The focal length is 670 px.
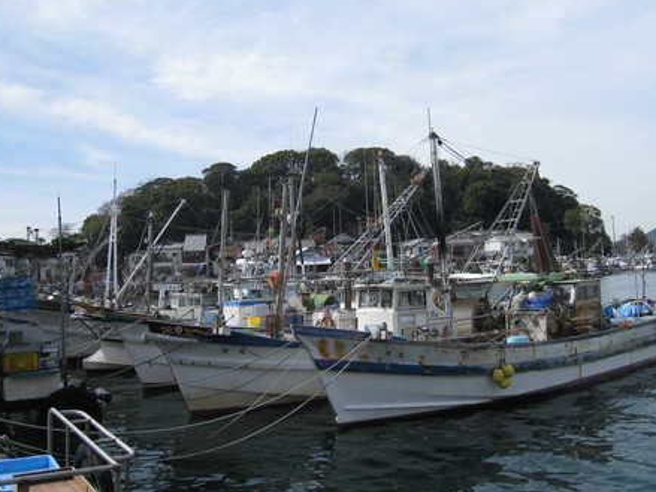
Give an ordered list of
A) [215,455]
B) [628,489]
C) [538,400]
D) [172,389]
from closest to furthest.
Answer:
[628,489], [215,455], [538,400], [172,389]

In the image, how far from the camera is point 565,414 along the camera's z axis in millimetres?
18291

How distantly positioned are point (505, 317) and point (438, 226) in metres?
3.74

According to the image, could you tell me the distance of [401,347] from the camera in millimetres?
17396

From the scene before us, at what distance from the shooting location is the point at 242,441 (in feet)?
57.0

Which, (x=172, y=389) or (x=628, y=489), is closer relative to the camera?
(x=628, y=489)

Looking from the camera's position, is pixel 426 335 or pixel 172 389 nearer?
pixel 426 335

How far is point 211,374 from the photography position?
2048 centimetres

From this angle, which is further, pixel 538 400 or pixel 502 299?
pixel 502 299

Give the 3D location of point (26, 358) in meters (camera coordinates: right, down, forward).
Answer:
(-7.12, 2.64, 16.32)

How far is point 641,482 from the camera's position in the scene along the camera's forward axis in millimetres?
12955

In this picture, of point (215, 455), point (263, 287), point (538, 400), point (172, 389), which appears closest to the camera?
point (215, 455)

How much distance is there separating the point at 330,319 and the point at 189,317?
1441cm

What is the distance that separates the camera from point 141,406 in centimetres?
2290

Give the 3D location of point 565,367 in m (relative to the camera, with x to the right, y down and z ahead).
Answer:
(7.27, 3.71, 20.43)

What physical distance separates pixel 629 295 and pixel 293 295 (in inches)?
2023

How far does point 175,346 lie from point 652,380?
15.7 metres

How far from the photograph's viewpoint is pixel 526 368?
19380 millimetres

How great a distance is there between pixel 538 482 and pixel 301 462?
5173 millimetres

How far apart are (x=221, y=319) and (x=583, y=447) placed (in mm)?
13293

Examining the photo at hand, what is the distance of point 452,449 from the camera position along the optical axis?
1552 cm

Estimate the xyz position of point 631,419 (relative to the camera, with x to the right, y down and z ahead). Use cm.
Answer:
(800, 457, 1759)

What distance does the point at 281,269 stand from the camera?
19293 mm
